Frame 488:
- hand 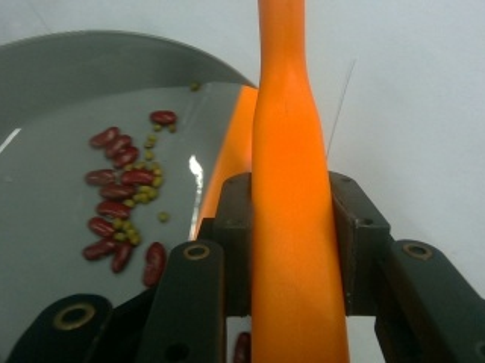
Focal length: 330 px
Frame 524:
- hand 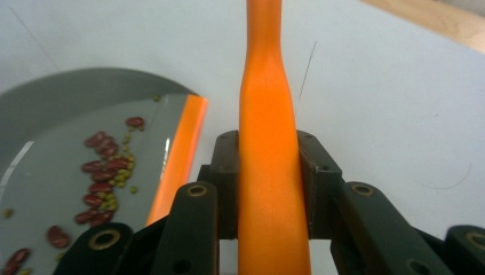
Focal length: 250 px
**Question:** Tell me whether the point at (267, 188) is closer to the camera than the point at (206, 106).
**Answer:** yes

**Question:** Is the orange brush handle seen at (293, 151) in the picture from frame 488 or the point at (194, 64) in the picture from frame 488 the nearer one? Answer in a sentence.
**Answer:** I'd say the orange brush handle seen at (293, 151) in the picture from frame 488.

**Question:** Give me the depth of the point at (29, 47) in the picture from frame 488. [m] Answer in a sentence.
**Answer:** Its depth is about 0.173 metres.

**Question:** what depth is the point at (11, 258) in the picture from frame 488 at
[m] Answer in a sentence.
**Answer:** It's roughly 0.156 metres from the lens.

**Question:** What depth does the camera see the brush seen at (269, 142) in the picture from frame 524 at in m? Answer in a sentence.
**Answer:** I'd estimate 0.091 metres.

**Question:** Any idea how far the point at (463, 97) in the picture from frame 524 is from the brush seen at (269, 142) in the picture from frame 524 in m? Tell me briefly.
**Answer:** Best guess: 0.213 metres.

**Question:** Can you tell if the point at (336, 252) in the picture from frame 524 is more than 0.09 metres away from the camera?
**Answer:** no

